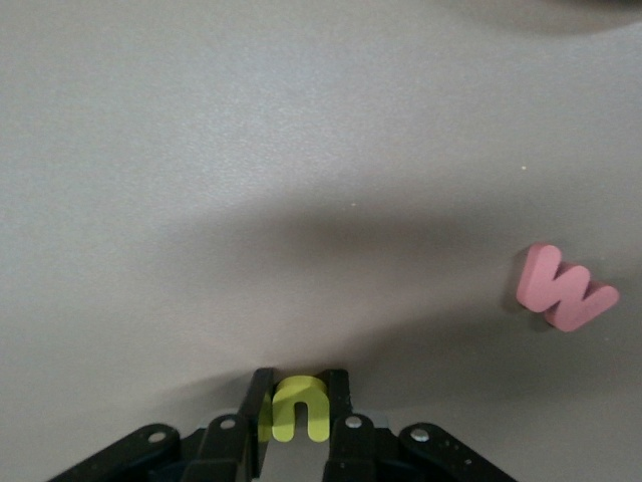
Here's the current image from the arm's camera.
**Depth to point (215, 387), please. Use centimetres. Tell me briefly.**
Depth: 15.6 cm.

**I'd like the distance from the camera to point (495, 230). Use centimetres. Tell me briefly.**
14.6 cm or so.

**Tell me how far into the scene point (31, 208) sits, measured from the camera. Use centimetres. Tell me briefly.**
Depth: 14.6 cm.

